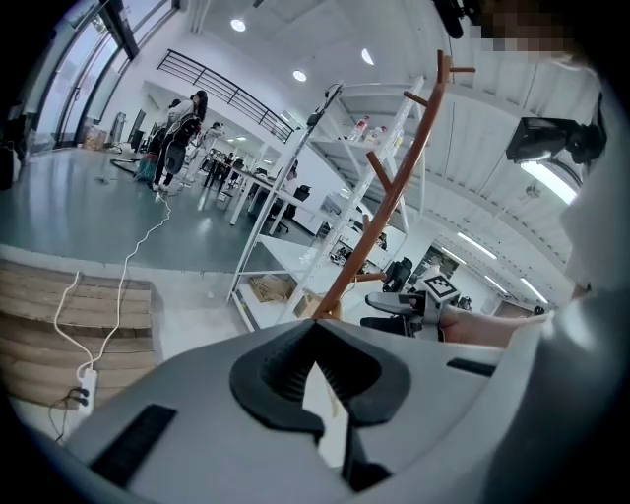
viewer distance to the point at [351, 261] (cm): 33.0
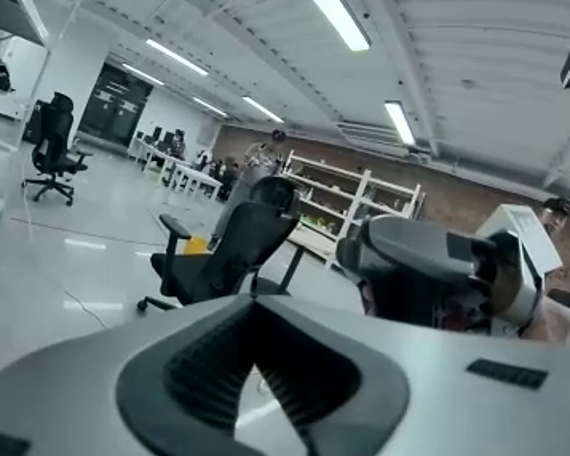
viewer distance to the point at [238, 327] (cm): 10.0
